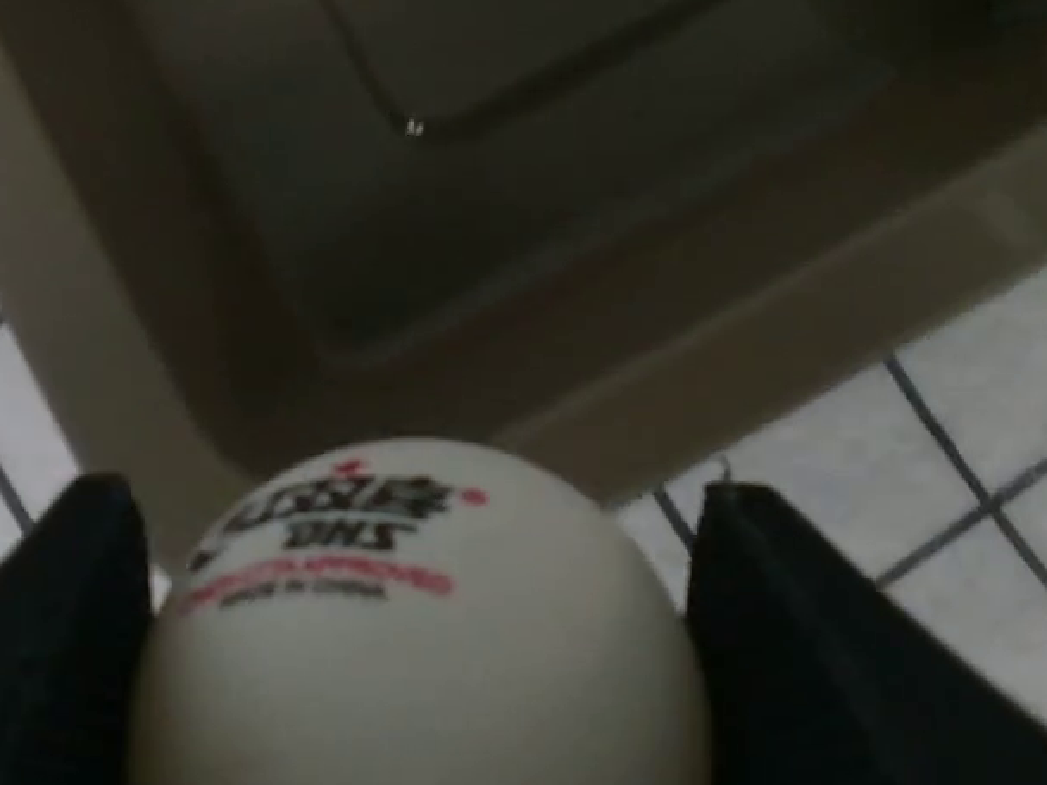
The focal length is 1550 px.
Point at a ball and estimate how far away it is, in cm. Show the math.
Position in the image: (421, 651)
Edge pixels: (154, 626), (683, 626)
Apparent size = 683 - 154 = 529 px
Physical size: about 3.6 cm
Distance from the camera = focal length * physical size / apparent size = 1550 * 3.6 / 529 = 10.5 cm
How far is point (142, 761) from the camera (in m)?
0.10
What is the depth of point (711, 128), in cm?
28.1
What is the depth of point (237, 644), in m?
0.10
